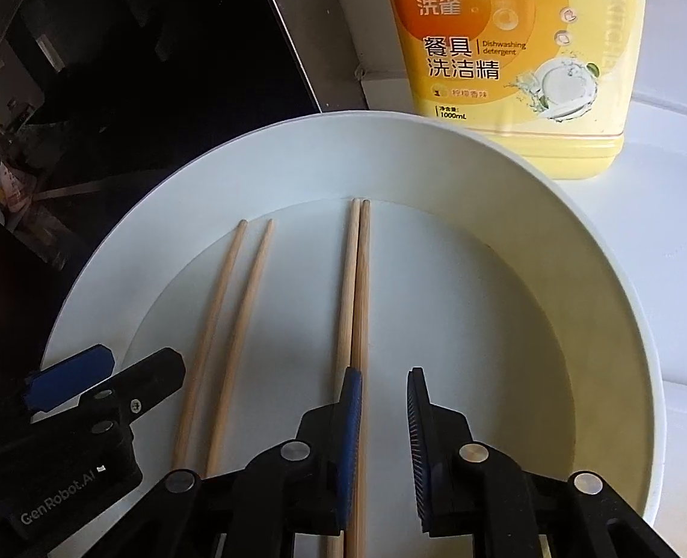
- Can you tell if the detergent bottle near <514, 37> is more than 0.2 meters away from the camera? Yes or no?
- No
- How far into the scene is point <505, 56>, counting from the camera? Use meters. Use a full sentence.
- From the viewpoint of this photo, point <505, 56> is 0.147 meters away.
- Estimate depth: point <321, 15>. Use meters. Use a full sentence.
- Looking through the camera, point <321, 15> is about 0.215 meters away.
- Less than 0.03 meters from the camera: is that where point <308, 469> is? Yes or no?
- No
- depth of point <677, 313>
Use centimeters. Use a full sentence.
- The z-distance from the camera to point <677, 313> is 14.0 centimeters.
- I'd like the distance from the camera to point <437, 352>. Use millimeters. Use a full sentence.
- Point <437, 352> appears at a camera distance of 156 millimeters.
